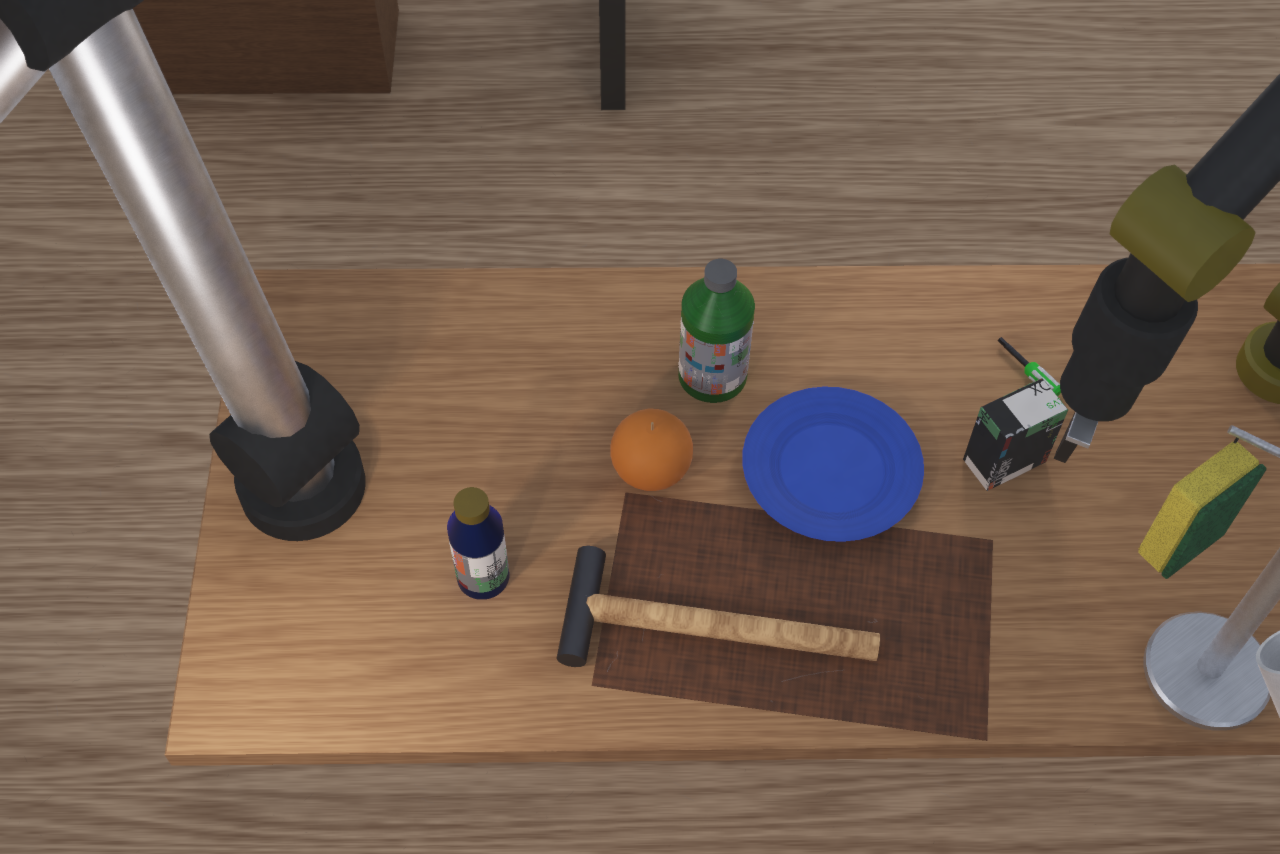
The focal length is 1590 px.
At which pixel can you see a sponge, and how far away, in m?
(1201,509), 1.129 m

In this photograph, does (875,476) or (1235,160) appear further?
(875,476)

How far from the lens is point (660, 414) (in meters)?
1.488

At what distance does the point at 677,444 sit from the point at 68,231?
1.712m

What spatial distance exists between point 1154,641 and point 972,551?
0.590 ft

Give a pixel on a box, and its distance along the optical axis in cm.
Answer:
(1014, 434), 144.9 cm

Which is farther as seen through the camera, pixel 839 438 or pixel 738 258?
pixel 738 258

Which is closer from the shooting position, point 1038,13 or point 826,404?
point 826,404

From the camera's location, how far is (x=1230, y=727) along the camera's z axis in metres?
1.386

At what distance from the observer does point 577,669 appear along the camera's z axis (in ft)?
4.662

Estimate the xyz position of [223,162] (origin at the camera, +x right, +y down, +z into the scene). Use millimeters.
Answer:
(-756, -480, 2876)

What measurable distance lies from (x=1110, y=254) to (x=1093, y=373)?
1702 millimetres

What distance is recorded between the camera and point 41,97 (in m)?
2.960

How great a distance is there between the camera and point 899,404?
1578mm

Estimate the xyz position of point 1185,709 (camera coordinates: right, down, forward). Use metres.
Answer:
(0.478, 0.248, 1.389)

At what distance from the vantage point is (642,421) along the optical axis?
1480 mm

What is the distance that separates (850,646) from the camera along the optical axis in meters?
1.409

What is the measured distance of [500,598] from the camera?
4.785 feet

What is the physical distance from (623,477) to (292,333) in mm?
390
